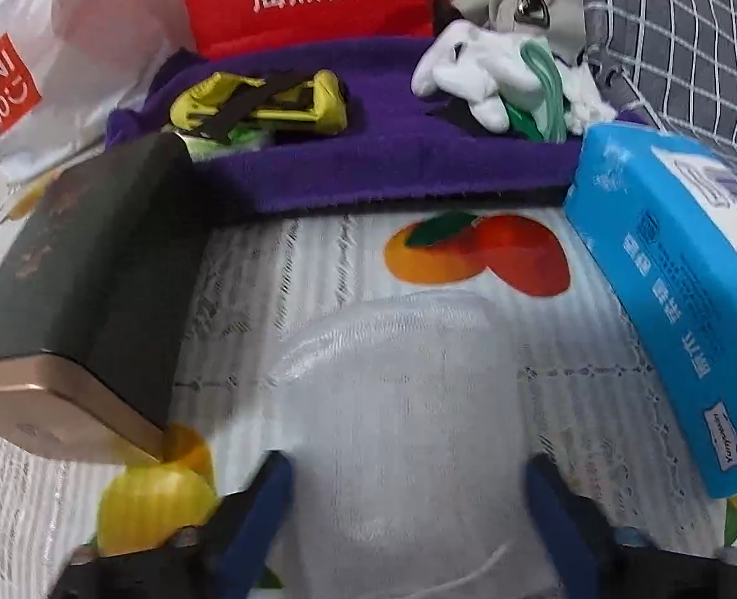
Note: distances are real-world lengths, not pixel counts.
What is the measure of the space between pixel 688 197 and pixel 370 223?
13.8 centimetres

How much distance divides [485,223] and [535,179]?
33 mm

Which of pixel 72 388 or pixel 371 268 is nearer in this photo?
pixel 72 388

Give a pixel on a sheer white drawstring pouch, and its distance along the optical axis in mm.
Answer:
(408,462), 111 mm

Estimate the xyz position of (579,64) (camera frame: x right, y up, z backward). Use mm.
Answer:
(186, 231, -282)

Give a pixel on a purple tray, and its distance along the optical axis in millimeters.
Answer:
(388, 163), 164 millimeters

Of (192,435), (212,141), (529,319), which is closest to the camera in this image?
(192,435)

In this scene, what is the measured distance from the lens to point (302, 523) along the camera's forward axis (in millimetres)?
103

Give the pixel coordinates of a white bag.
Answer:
(12, 80)

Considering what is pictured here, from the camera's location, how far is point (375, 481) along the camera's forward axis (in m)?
0.11

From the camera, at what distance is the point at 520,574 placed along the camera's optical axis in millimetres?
86

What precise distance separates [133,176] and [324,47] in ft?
0.81

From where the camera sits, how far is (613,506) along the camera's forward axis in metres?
0.10

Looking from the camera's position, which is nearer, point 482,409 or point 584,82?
point 482,409

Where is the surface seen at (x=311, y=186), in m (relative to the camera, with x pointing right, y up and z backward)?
(-0.026, 0.051, -0.170)

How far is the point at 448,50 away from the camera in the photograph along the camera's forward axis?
0.742 feet

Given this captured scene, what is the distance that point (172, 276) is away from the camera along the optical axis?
14.2 centimetres

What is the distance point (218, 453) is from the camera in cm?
11.9

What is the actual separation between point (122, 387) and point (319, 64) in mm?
302

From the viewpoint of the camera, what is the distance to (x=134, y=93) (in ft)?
0.93
